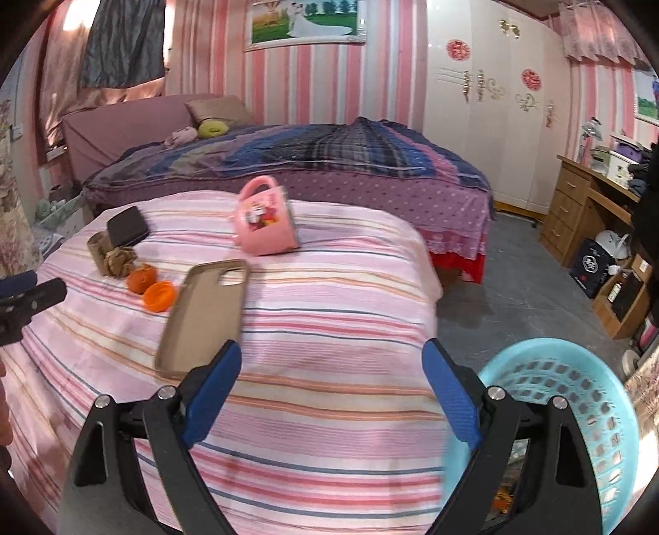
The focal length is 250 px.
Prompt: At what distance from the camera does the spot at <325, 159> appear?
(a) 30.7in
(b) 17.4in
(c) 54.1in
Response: a

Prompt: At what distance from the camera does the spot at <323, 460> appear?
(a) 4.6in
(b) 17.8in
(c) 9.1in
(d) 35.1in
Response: a

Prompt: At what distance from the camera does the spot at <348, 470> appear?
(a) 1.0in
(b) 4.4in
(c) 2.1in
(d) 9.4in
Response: b

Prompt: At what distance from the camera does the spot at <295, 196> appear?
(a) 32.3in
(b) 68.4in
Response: a

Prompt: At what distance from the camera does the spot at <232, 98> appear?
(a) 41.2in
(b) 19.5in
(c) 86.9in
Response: c

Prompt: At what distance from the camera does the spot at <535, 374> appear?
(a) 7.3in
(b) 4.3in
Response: a

